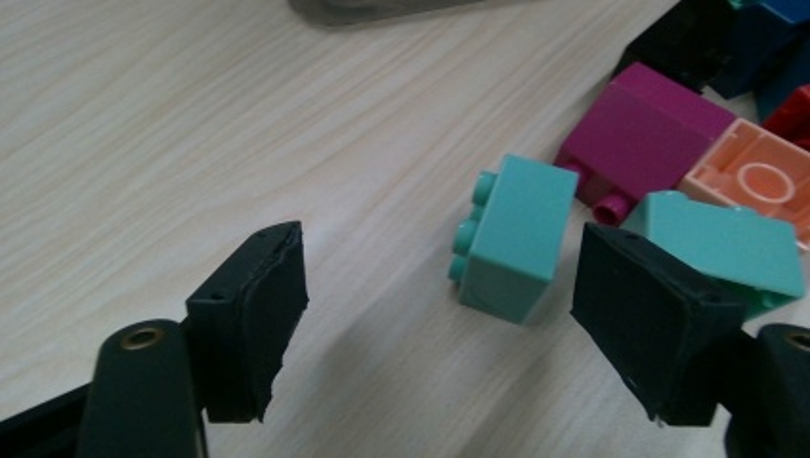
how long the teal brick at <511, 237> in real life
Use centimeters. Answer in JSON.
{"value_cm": 4.3}
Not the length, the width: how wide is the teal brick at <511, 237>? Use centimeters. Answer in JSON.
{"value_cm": 2.4}
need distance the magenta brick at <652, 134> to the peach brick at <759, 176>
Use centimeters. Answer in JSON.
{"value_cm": 3.2}
